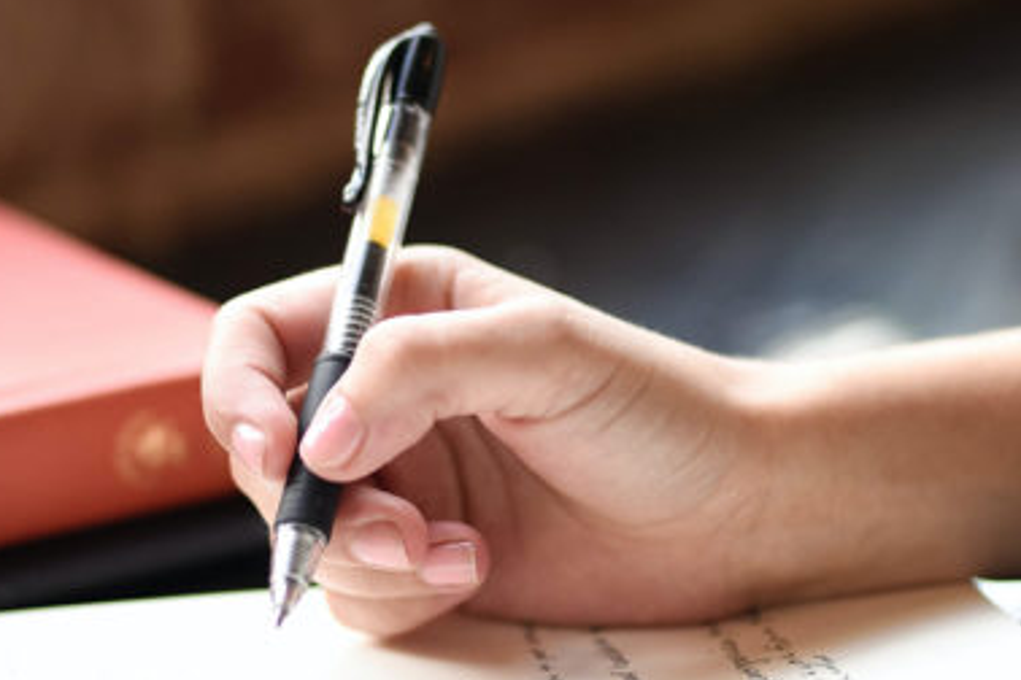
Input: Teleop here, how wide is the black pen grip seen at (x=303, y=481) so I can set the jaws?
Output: I'd put it at 0.4 inches.
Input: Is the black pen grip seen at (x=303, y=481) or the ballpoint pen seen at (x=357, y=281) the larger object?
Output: In real life, the ballpoint pen.
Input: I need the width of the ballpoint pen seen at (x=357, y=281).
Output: That'd be about 0.4 inches.
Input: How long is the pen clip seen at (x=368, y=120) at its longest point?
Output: My estimate is 1.5 inches.
